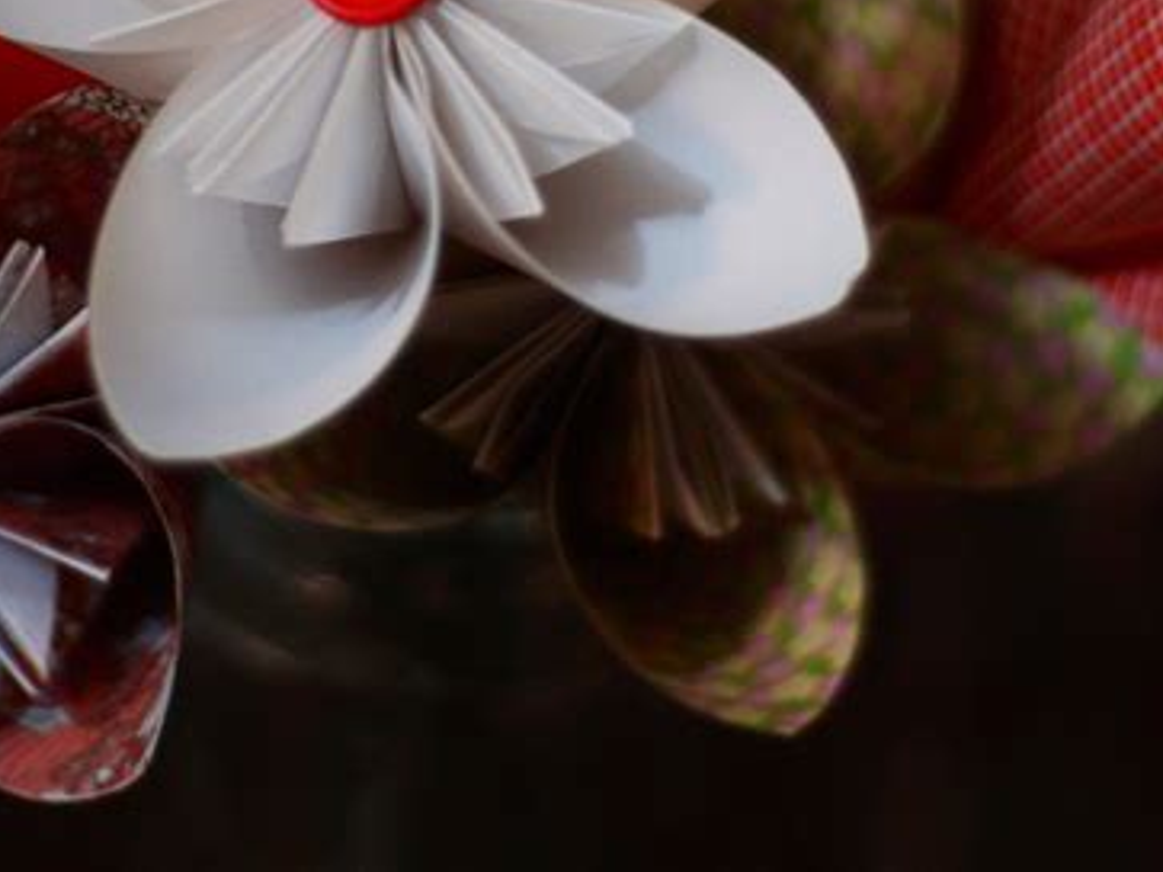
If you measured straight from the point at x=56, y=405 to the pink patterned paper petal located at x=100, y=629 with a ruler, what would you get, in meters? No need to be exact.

0.02 m

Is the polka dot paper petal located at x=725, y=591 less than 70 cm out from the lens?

yes

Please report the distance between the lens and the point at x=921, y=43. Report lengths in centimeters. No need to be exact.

29 cm

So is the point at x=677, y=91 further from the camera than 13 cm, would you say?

yes

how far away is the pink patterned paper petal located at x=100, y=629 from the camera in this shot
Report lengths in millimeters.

282 mm

